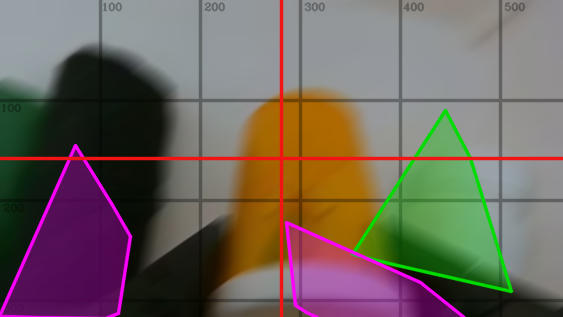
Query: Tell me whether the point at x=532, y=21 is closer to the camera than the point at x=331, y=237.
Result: nope
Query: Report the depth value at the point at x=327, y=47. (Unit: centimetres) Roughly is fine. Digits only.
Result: 20
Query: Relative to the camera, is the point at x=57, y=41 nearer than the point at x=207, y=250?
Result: nope
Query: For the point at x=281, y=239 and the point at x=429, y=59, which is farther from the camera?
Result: point at x=429, y=59
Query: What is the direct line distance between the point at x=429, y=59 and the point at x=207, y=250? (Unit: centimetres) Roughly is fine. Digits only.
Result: 17
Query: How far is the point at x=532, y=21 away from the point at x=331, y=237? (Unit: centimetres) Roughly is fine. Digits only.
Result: 21
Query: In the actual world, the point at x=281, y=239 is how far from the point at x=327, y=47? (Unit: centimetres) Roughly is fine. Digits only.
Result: 15
